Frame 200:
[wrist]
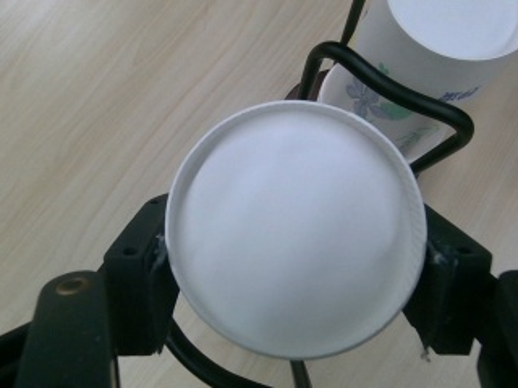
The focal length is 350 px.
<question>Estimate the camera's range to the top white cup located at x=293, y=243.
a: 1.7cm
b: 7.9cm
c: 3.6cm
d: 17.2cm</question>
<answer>b</answer>
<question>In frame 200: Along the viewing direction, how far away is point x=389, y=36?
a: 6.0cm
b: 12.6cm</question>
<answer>b</answer>
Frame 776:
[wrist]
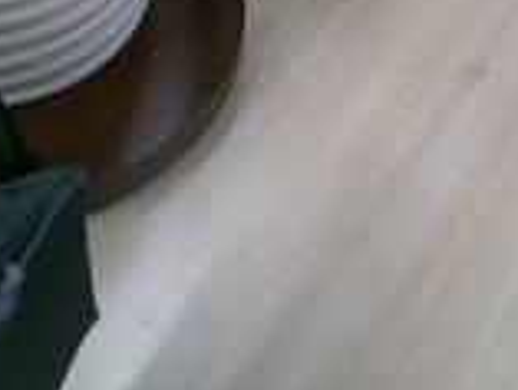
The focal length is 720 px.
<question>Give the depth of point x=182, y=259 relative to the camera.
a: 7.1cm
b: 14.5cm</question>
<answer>b</answer>
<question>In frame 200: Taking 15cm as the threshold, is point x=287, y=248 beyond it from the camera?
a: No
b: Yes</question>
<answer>a</answer>
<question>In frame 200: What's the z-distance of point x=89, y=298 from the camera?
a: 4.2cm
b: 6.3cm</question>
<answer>b</answer>
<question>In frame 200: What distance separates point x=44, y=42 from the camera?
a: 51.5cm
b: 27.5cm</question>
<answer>b</answer>
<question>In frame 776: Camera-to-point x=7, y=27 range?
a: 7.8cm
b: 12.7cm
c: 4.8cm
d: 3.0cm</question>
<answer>b</answer>
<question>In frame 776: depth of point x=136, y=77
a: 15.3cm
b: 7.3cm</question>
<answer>a</answer>
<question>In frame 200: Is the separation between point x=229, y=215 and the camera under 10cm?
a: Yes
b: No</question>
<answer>a</answer>
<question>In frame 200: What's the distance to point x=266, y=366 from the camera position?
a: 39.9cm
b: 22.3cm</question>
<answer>b</answer>
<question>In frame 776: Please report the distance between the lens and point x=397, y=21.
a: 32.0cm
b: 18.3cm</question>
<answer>b</answer>
